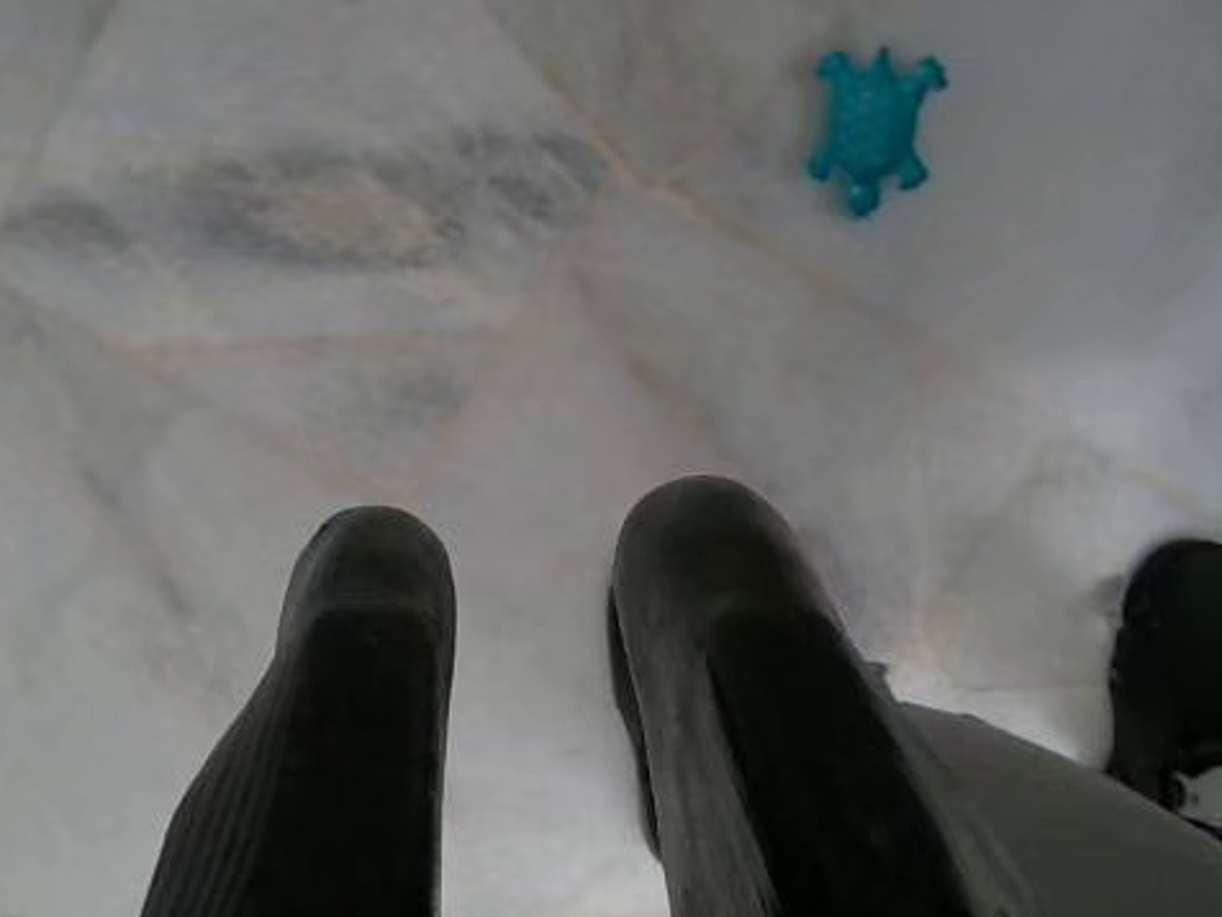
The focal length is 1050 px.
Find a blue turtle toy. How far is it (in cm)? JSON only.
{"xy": [871, 122], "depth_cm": 57.8}
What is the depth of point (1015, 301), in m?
0.596
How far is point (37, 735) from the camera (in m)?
0.677
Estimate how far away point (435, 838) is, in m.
0.063
